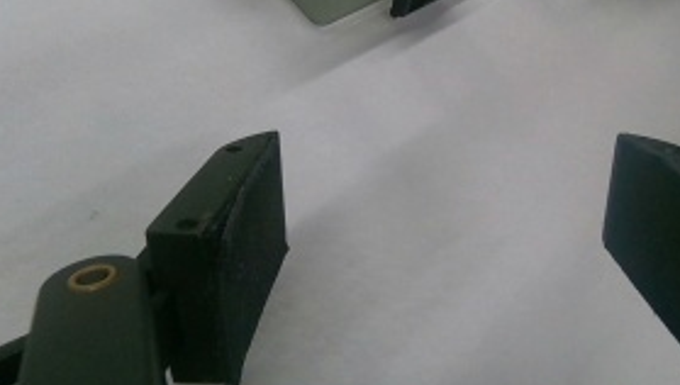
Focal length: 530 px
How far into the scene is the surface at <435, 132>, counting from the camera, in centimetres? Format: JSON
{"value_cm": 15.4}
Seen from the camera, which is farther off, the surface at <578, 115> or the surface at <227, 105>? Format: JSON
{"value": "surface at <578, 115>"}
Depth to the surface at <359, 76>, please. I need it in centimetres. Format: JSON
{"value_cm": 15.6}
How far into the scene is the surface at <74, 57>, counting from the camera, in centimetres? Format: JSON
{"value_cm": 13.8}
Tell me the distance from the viewpoint to the surface at <495, 30>. I need it in centimetres. Format: JSON
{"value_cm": 17.8}
